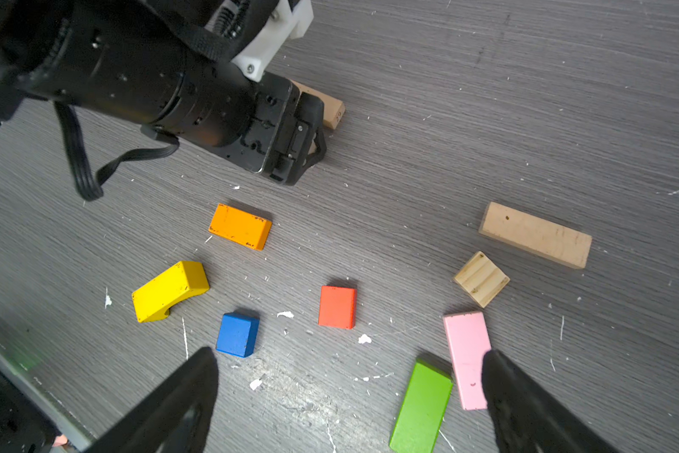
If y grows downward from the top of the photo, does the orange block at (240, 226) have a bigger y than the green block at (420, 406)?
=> no
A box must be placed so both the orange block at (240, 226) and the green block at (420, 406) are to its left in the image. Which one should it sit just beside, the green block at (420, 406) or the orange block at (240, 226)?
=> the green block
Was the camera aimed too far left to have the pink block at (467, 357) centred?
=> yes
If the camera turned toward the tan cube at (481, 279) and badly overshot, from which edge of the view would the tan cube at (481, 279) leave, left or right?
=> left
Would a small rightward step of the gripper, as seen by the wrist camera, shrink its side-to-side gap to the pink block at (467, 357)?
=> yes
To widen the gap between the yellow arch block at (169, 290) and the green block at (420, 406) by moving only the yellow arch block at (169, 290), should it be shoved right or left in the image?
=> left
